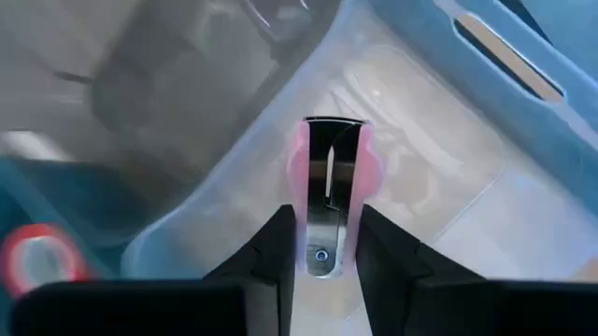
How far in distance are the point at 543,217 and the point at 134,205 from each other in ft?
0.918

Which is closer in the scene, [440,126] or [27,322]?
[27,322]

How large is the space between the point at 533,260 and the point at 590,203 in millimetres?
46

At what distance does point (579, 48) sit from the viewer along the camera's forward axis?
17.5 cm

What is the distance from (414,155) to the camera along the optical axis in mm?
194

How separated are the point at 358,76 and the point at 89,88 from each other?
7.81 inches

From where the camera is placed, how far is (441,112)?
190mm

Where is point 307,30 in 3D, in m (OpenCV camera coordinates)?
(0.007, -0.090, 0.198)

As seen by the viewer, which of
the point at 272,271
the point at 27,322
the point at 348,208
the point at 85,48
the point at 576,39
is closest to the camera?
the point at 27,322

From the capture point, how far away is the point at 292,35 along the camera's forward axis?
0.656ft

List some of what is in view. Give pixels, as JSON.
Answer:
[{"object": "small staple remover", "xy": [329, 190]}]

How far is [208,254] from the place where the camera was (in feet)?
0.734

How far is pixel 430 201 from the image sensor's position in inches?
7.72

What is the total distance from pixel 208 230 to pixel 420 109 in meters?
0.167

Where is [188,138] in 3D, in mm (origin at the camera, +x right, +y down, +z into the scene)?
(-78, -21, 218)

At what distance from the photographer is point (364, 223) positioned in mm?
90

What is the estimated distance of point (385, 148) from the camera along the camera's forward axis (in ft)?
0.641

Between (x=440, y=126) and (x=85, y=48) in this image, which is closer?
(x=440, y=126)
